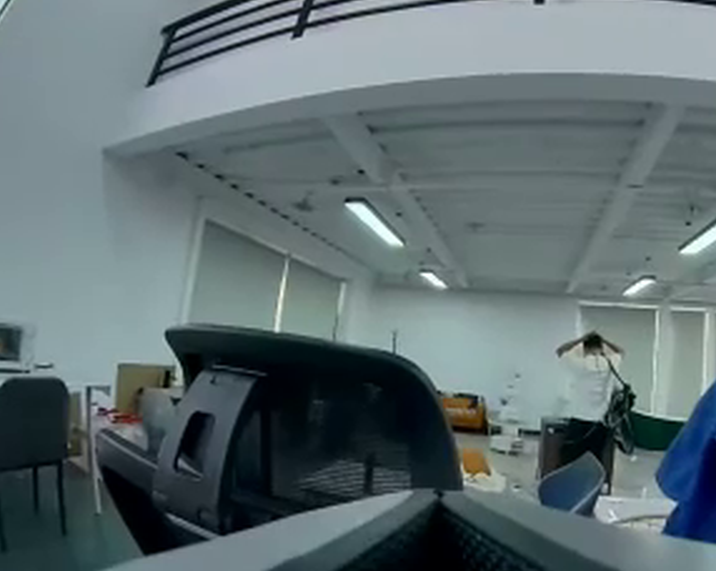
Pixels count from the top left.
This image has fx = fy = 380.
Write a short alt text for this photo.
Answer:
A person with hands on their head stands at the far side of a white-walled workspace with chairs in the foreground.
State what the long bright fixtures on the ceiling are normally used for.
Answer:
Lighting the room
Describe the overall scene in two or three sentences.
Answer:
This is a bright indoor space with white walls, covered windows and a raised level edged by a dark railing. Chairs, tables and assorted items are spread around the room. A person stands in the background with both hands raised to their head.
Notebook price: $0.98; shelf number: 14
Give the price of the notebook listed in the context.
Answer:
$0.98
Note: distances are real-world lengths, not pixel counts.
What is the direct line distance between pixel x=158, y=164 and pixel x=106, y=409? Answer in a sentence.
Answer:
The segment joining pixel x=158, y=164 and pixel x=106, y=409 has a length of 2.06 m.
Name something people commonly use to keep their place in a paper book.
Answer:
A bookmark
